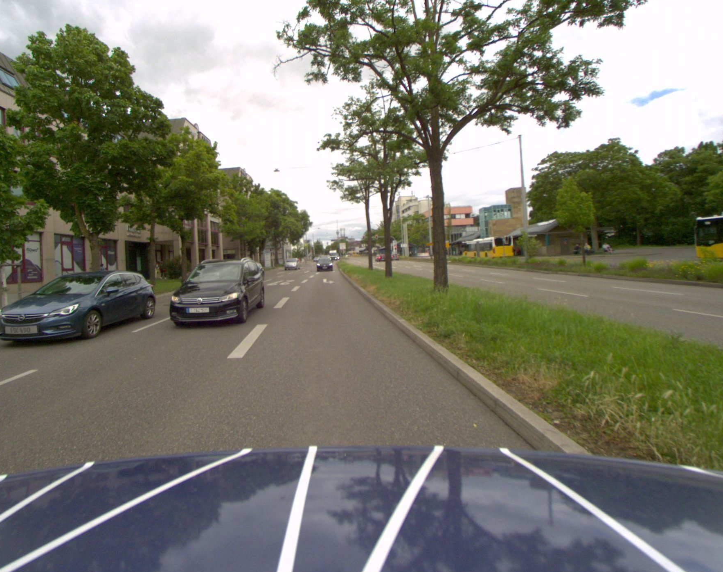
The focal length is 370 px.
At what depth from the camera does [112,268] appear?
26778 millimetres

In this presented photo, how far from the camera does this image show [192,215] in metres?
25.3

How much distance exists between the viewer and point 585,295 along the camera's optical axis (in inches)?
571

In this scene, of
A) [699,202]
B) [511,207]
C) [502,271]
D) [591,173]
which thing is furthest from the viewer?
[511,207]

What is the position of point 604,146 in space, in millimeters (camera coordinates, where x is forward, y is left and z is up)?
(42773, -25475, 15057)

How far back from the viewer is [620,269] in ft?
70.6

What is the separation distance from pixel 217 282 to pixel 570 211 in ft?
74.7

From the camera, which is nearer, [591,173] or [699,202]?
[591,173]

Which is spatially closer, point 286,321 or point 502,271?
point 286,321

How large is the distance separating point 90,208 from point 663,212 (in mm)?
71064

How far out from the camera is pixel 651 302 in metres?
12.4

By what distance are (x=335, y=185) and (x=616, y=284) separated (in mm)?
14301

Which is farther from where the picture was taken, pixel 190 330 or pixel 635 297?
pixel 635 297

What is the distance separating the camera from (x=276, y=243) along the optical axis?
2812 inches

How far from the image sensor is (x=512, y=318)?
7754mm

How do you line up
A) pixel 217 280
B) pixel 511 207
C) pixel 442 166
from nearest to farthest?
pixel 217 280 → pixel 442 166 → pixel 511 207

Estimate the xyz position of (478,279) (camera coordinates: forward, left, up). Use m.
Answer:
(22.63, -6.47, 0.43)

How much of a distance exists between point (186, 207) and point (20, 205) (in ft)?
52.5

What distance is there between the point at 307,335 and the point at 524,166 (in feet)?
99.0

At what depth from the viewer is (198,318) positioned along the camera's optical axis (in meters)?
8.25

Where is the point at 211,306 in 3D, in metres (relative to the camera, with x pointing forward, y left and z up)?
(8.36, 3.56, -0.48)

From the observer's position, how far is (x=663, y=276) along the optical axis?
18.5m

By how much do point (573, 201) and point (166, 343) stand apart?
82.0ft
